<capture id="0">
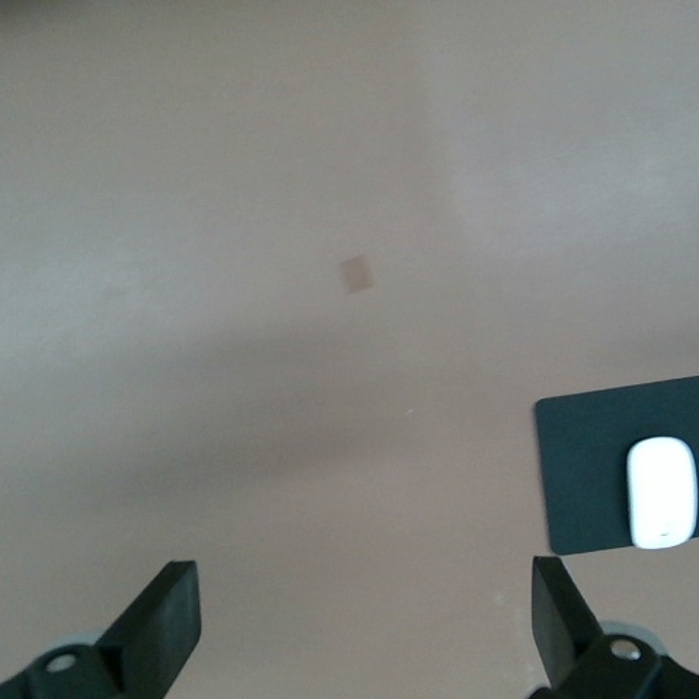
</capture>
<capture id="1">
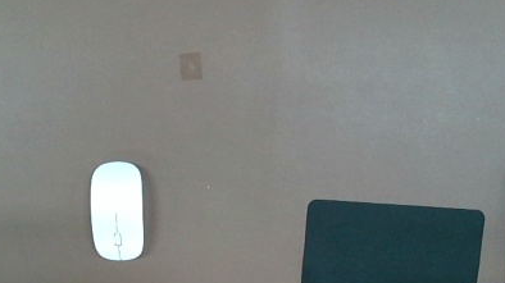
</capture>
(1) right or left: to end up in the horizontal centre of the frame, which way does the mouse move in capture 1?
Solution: right
